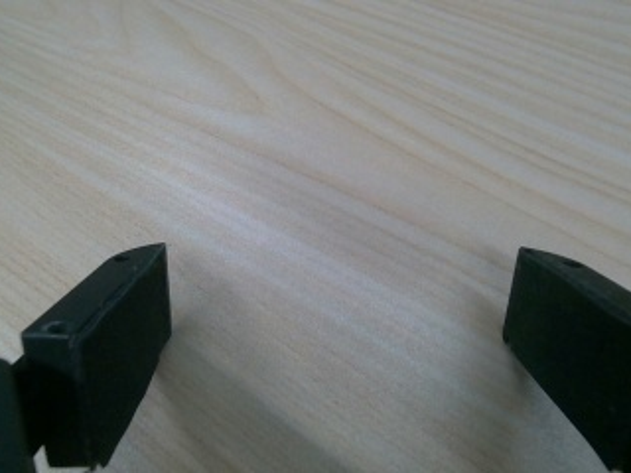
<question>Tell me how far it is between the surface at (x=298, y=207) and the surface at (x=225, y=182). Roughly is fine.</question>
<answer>about 2 cm</answer>
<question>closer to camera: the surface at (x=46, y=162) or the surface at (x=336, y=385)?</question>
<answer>the surface at (x=336, y=385)</answer>
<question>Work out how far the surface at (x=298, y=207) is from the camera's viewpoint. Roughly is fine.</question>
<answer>about 12 cm</answer>
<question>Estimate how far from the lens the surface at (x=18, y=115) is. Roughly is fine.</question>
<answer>about 13 cm</answer>
